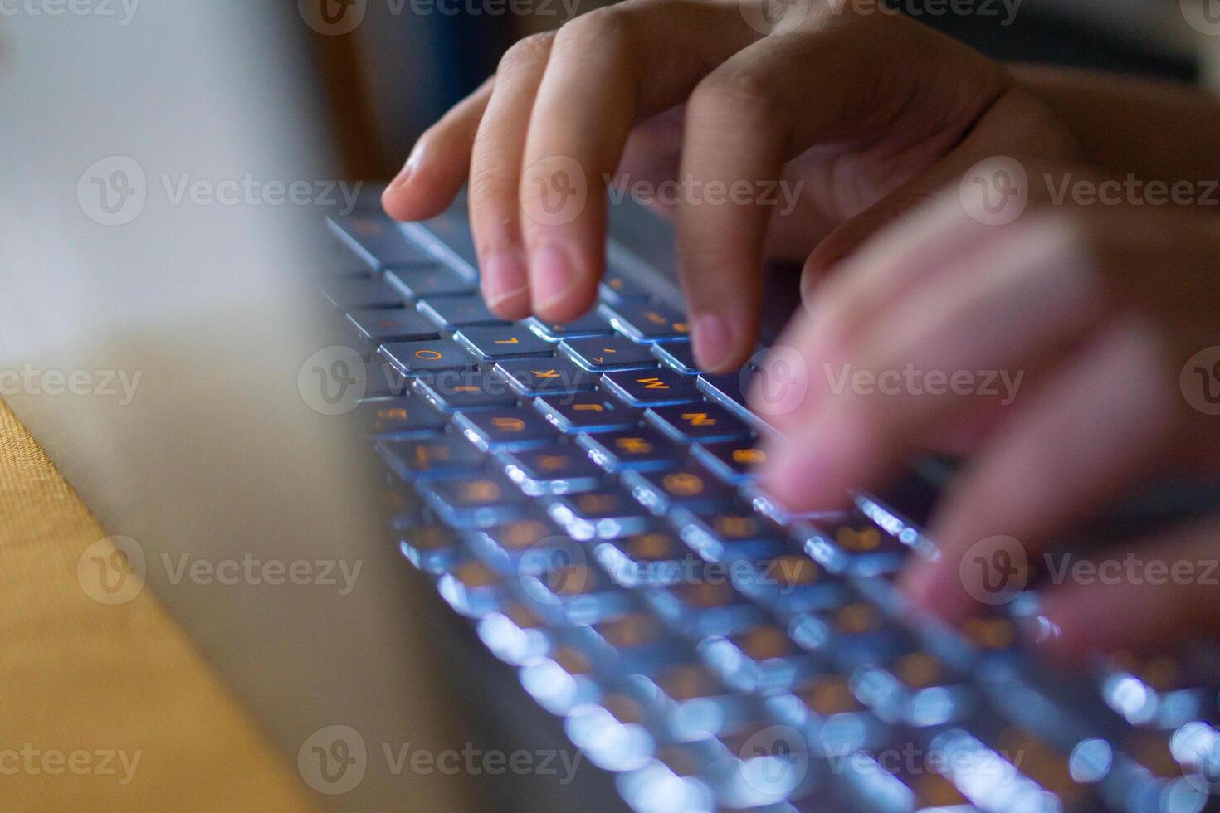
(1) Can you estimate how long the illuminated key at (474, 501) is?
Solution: Estimated 1.5 cm.
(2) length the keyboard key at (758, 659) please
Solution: close to 1.5 cm
